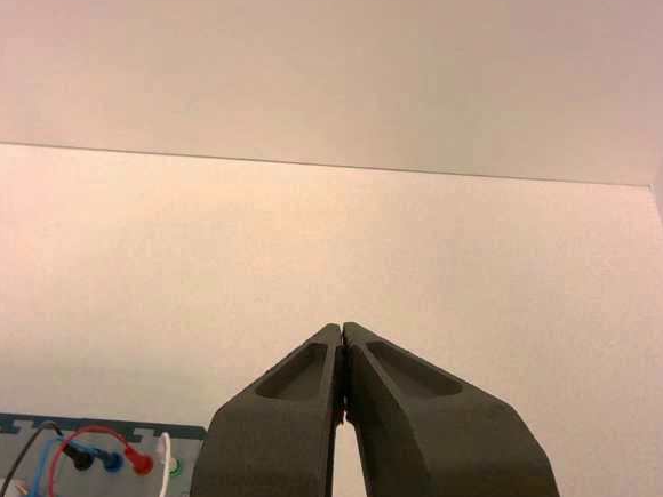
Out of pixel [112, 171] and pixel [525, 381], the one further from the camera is pixel [112, 171].
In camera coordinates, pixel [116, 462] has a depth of 14 inches.
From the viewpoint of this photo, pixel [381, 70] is 22 inches away.
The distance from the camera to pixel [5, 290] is 22 inches.
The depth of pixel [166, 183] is 26 inches.
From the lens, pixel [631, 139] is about 23 inches away.
